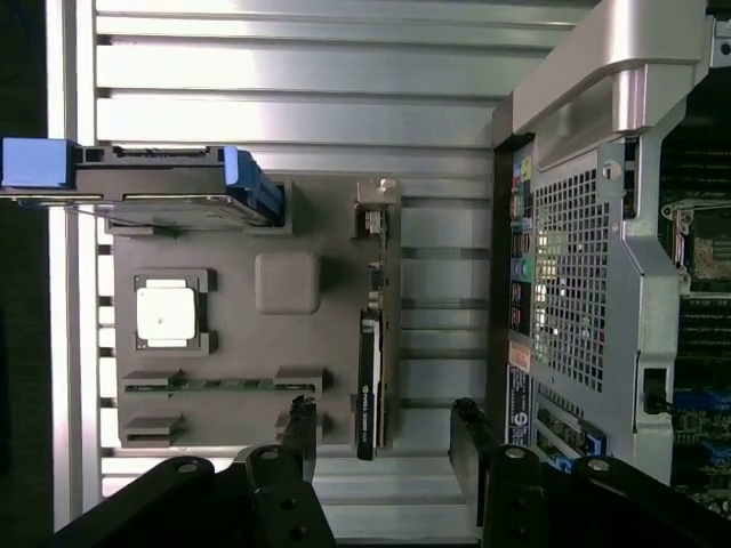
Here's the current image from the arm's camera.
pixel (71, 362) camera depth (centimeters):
35
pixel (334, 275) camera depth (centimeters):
35
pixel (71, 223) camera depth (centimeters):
34
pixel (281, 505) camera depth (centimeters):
9
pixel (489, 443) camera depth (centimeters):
12
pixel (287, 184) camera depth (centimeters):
30
